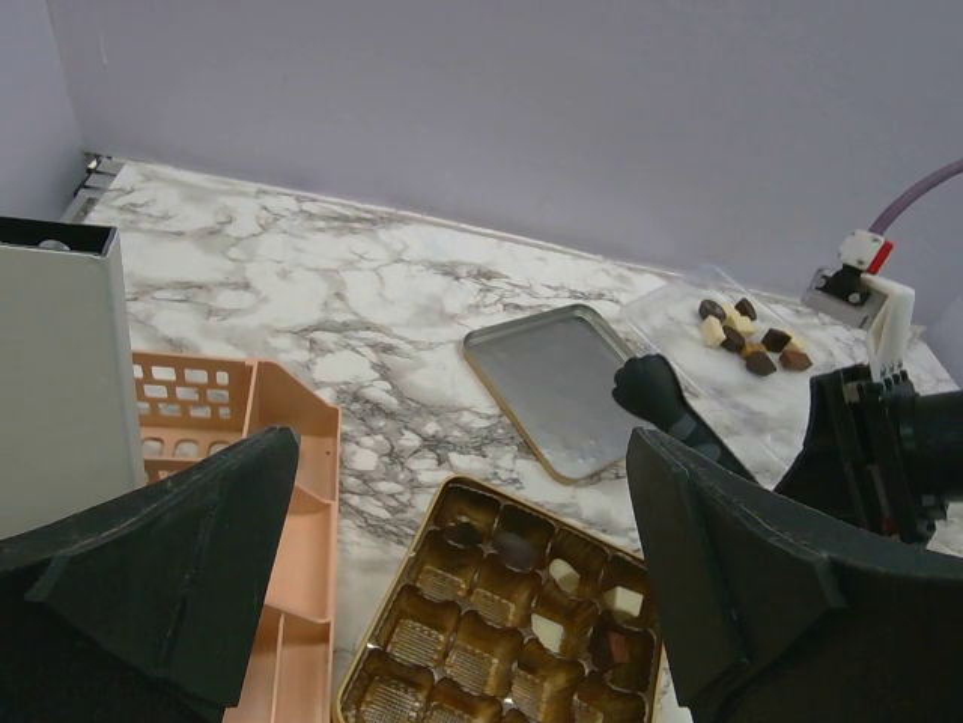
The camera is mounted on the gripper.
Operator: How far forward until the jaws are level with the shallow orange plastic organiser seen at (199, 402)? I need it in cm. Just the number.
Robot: 17.7
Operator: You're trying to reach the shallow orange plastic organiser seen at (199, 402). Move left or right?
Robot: left
